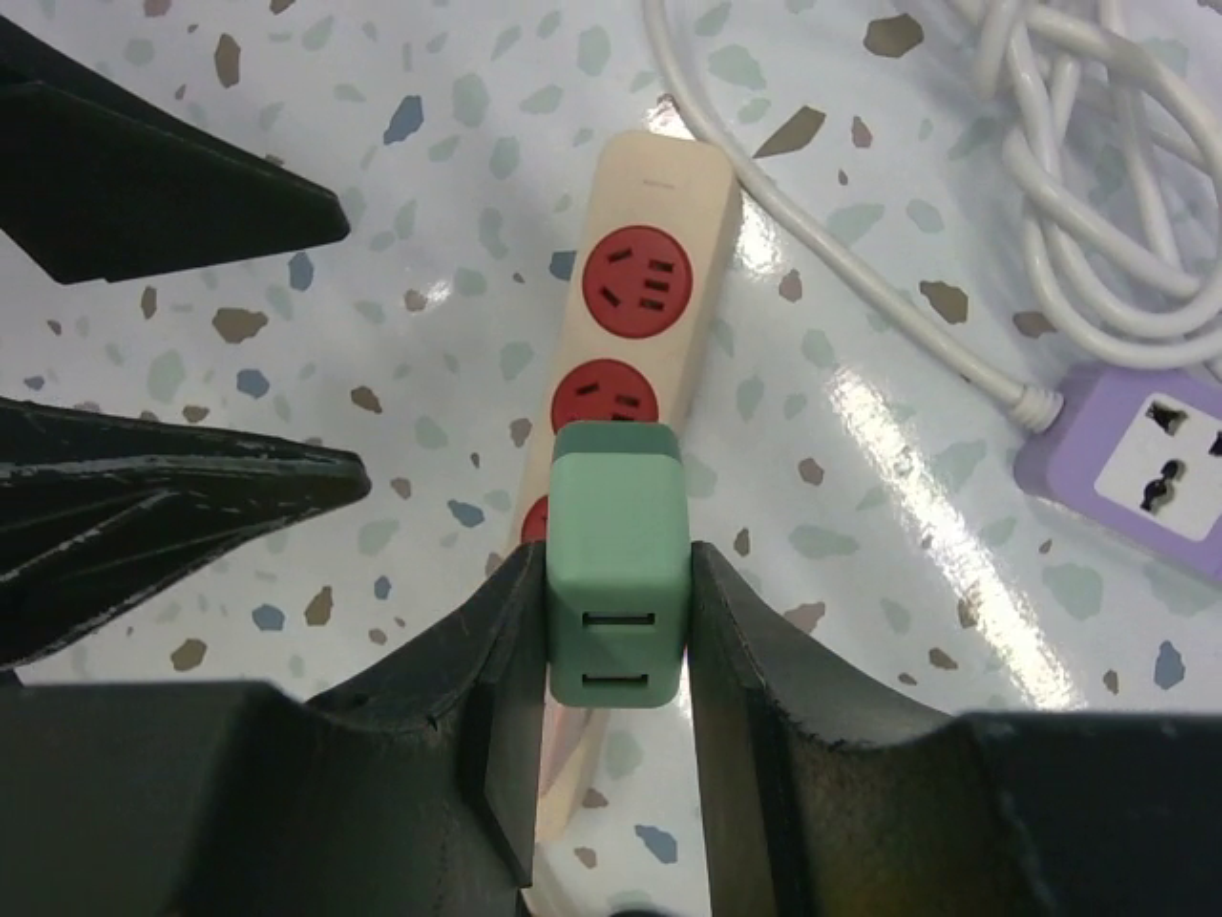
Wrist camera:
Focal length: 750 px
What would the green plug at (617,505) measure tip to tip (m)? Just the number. 0.055
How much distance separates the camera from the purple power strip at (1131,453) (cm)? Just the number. 21.8
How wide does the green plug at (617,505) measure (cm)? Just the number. 2.5
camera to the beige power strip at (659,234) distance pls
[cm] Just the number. 24.3
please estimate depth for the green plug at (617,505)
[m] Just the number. 0.138
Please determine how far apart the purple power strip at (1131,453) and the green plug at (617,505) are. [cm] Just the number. 17.0
